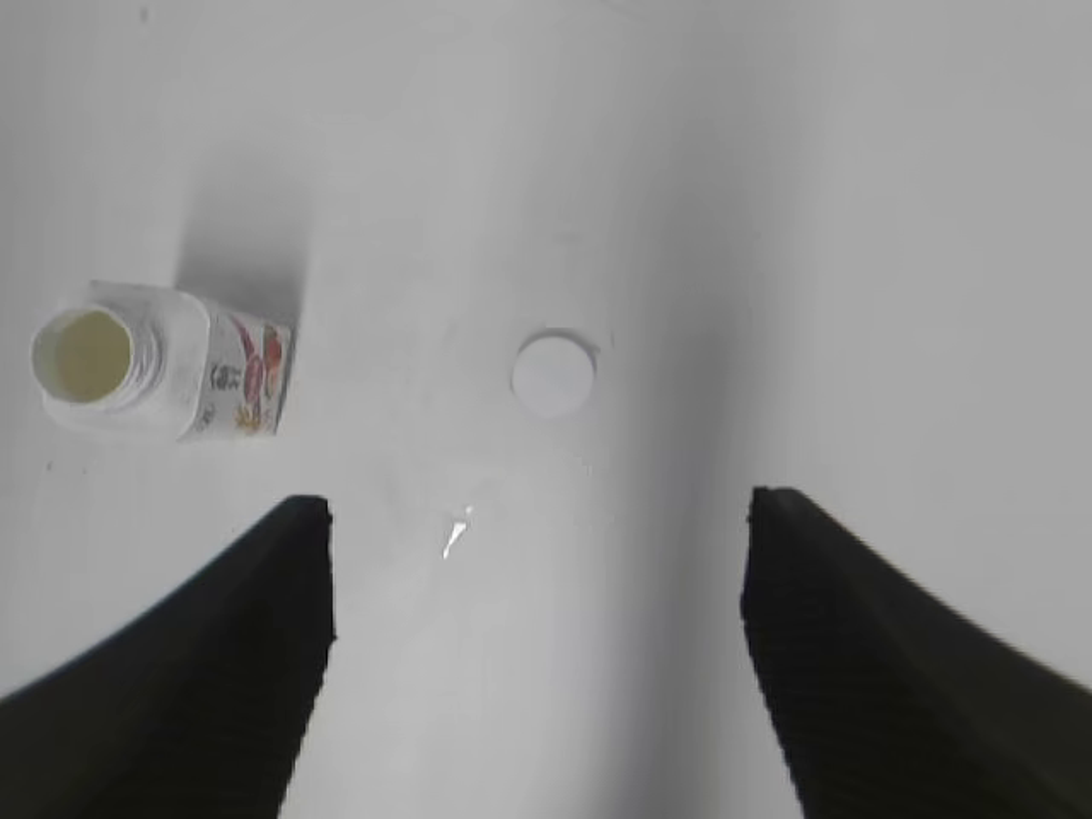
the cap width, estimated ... 4.0 cm.
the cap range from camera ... 39.9 cm.
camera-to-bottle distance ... 29.7 cm.
